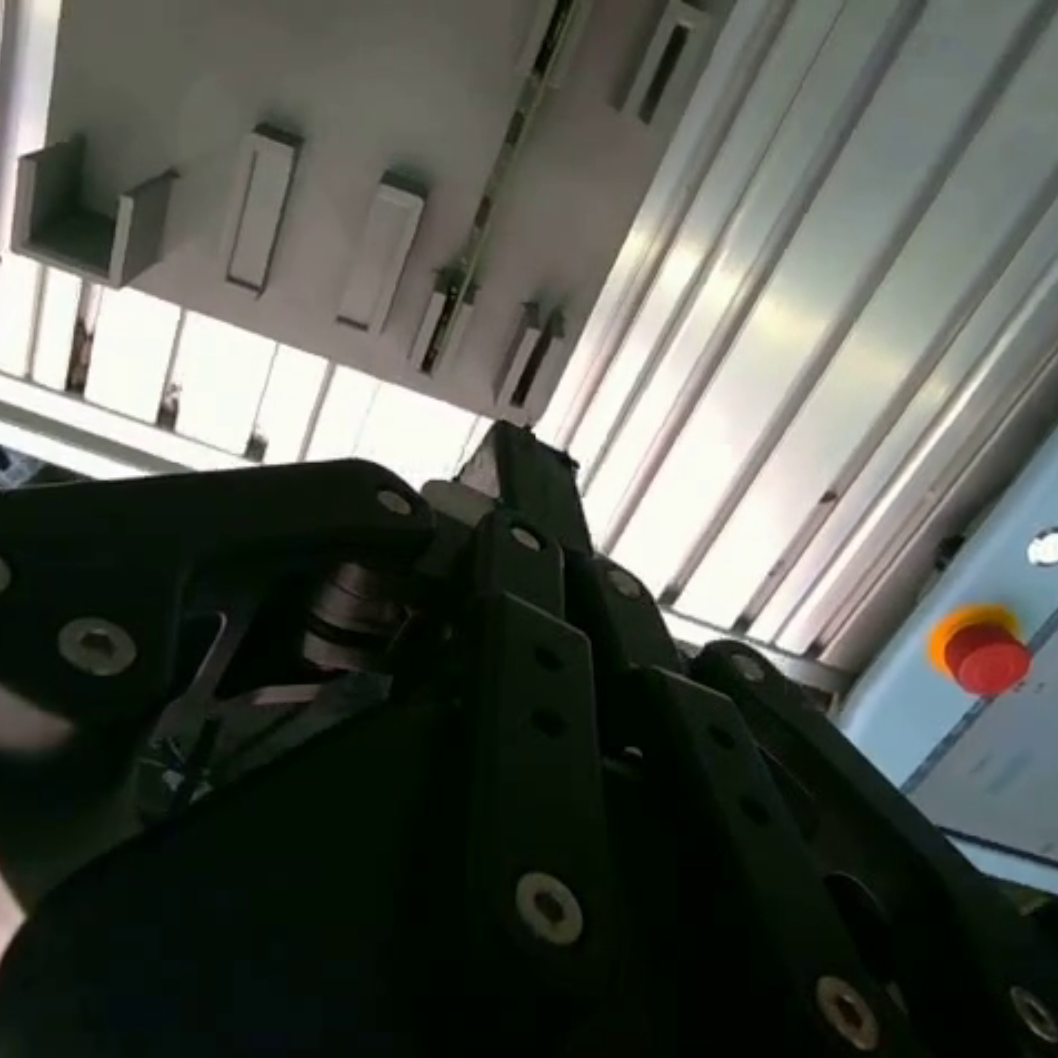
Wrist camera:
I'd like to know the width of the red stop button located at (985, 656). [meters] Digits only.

0.031

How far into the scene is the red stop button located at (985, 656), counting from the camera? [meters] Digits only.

0.346

